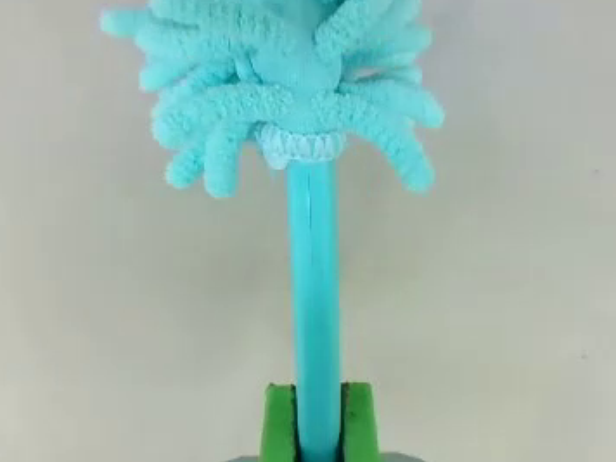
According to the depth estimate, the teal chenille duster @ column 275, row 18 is 0.108 metres from the camera.
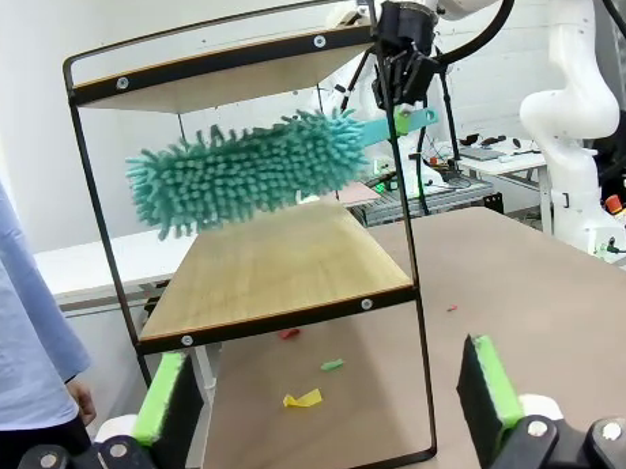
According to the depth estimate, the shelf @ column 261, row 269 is 0.434 metres from the camera.
